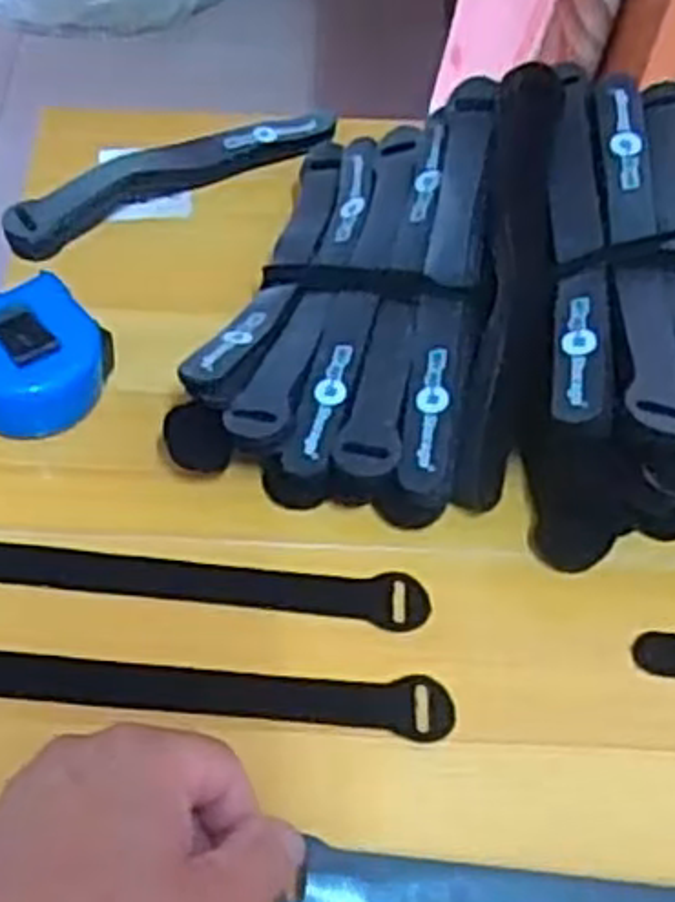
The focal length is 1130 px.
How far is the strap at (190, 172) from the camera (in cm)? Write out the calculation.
Edges: (9, 248), (330, 115)
True size ≈ 18.8 cm
Apparent size = √((330 − 9)² + (248 − 115)²) = 347 px
Depth = focal length × true size ÷ apparent size = 1130 × 18.8 ÷ 347 = 61.2 cm
